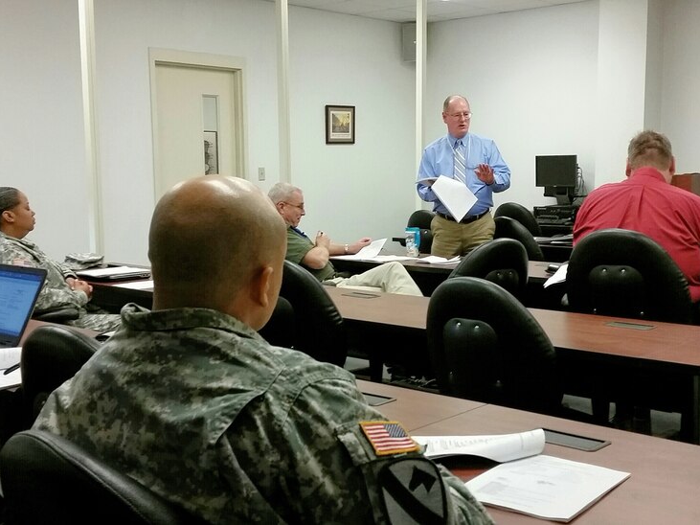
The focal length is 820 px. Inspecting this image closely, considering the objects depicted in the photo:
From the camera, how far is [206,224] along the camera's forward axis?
108cm

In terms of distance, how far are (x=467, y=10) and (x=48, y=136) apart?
176 inches

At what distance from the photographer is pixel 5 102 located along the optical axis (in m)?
6.29

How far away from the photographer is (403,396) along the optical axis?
1.95m

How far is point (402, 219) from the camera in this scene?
9820 millimetres

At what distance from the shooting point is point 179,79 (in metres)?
7.52

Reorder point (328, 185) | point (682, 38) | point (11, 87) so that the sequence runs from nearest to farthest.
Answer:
point (11, 87) → point (682, 38) → point (328, 185)

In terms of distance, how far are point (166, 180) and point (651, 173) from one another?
4.94 meters

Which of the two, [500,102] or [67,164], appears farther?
[500,102]

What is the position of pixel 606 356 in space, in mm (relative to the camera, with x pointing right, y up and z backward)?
(702, -258, -2245)

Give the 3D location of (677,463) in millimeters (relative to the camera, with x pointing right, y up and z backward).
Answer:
(580, -356, -1452)

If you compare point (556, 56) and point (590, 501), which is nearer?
point (590, 501)

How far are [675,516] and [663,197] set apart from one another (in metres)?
2.50

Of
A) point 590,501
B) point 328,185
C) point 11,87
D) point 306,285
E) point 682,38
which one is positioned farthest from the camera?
point 328,185

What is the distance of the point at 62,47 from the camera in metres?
6.58

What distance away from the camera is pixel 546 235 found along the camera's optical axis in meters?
7.75

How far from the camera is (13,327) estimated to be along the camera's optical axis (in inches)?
113

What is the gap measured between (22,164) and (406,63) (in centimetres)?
476

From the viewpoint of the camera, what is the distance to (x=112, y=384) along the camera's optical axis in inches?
42.4

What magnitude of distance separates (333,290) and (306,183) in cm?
500

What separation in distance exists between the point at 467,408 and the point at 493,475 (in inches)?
16.1

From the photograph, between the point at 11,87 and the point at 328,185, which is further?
the point at 328,185

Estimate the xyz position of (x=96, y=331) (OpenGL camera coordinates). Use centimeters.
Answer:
(-98, -27, -320)
